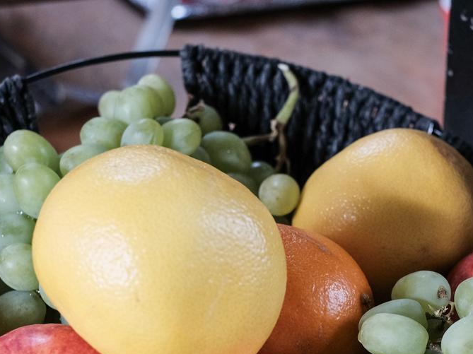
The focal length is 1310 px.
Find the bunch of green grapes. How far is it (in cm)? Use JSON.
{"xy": [47, 169], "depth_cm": 59.9}
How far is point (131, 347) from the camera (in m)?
0.50
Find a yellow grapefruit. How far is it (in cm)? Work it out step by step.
Location: (161, 264)
Endpoints: (52, 190), (266, 337)
Size in the image = √((266 - 52)² + (337 - 190)²) = 260 px
Real size ≈ 9.8 cm
Depth = focal length × real size / size in the image = 1310 × 9.8 / 260 = 49.4 cm
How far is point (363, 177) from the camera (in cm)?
63.3
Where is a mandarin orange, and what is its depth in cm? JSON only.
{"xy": [319, 304], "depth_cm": 56.0}
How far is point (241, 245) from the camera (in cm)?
50.0
